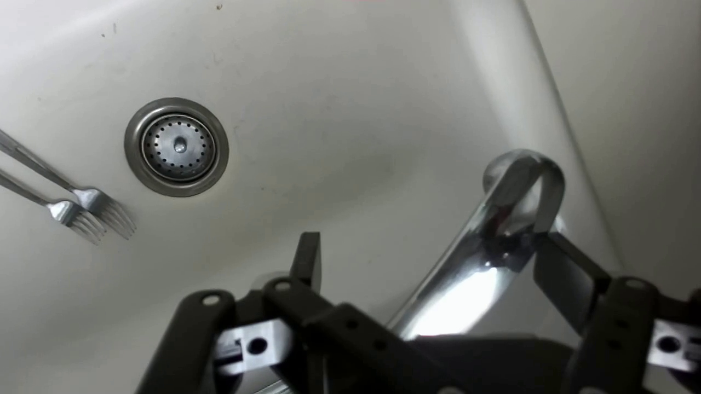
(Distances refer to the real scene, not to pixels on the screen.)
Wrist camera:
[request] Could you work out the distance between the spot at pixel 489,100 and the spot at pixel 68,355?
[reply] Approx. 52.7 cm.
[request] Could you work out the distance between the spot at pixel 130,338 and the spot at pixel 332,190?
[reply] Approx. 29.7 cm.
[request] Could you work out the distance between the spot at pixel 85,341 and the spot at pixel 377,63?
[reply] Approx. 47.1 cm.
